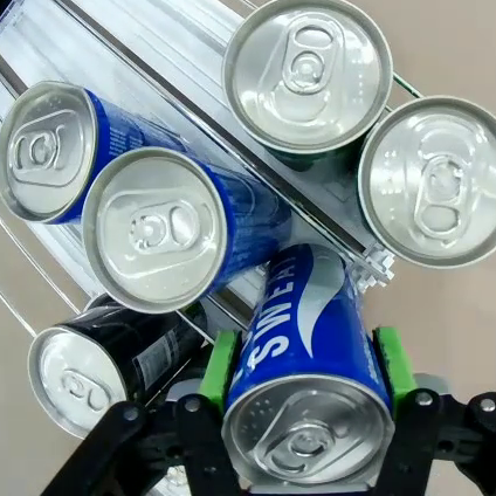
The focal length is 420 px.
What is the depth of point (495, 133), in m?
0.121
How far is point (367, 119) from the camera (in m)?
0.121
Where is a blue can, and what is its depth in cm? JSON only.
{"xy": [305, 403], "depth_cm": 10.0}
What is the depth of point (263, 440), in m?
0.102
